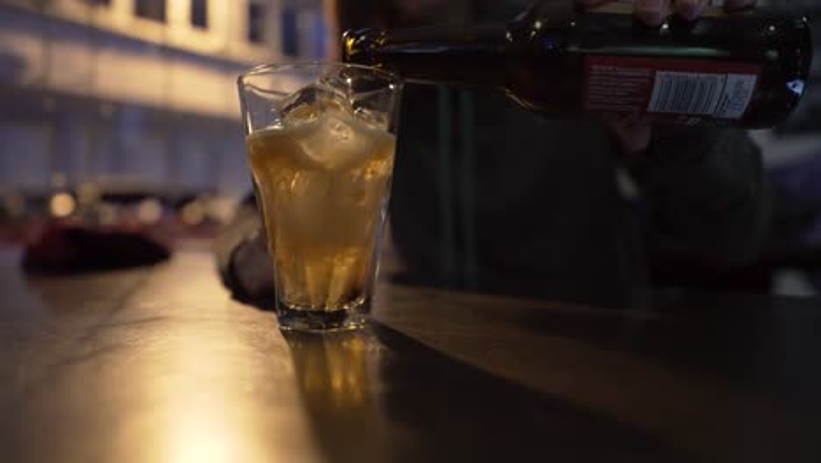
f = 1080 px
### The bottle label at <669, 86> or pixel <49, 248>, which one's closer?
That would be the bottle label at <669, 86>.

### distance from camera to the bottle neck at <434, 53>? No need to be exact.
Somewhere near 60 cm.

### Is the barcode on label at <702, 93> more than 38 cm from where the picture was taken? True or false?
true

### Give me the depth of the glass rim at <313, 65>. No need to be exact.
I'd estimate 54 cm.

